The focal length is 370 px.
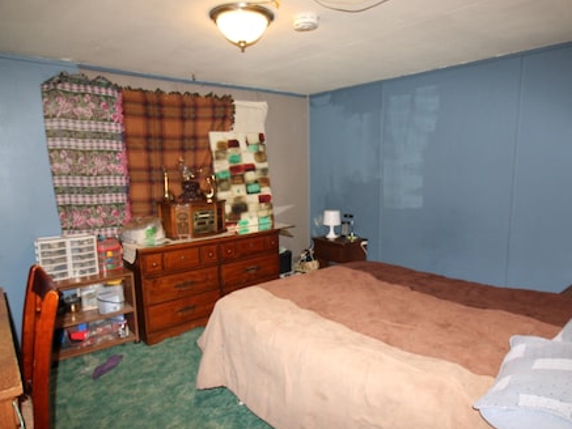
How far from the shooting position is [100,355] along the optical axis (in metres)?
3.14

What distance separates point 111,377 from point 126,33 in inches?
97.7

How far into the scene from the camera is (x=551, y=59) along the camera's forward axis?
313cm

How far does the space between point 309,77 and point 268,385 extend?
3180mm

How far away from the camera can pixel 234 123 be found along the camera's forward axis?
4.43 m

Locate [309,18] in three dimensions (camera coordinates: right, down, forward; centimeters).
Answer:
(14, -118, 234)

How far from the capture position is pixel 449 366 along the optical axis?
1.60 meters

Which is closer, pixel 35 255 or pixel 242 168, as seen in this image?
pixel 35 255

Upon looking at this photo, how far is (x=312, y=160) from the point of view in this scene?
5.26 meters

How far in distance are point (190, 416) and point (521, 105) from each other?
363cm

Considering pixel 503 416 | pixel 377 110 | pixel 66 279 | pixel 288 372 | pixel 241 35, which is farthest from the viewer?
pixel 377 110

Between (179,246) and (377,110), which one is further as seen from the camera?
(377,110)

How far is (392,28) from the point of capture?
8.54ft

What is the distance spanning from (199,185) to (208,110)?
0.83 meters

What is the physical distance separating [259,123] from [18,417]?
151 inches

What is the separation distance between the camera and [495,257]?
3561 mm

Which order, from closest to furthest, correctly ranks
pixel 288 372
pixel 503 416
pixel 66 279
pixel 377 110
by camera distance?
pixel 503 416 < pixel 288 372 < pixel 66 279 < pixel 377 110

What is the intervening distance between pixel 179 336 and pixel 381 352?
7.56 ft

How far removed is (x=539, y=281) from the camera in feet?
10.8

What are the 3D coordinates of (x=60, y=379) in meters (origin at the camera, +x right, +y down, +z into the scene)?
(-1.69, 1.25, 2.76)

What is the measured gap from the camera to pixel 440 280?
284cm

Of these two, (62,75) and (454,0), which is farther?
(62,75)

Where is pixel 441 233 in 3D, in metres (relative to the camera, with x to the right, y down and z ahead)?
(1.65, 0.21, 3.94)
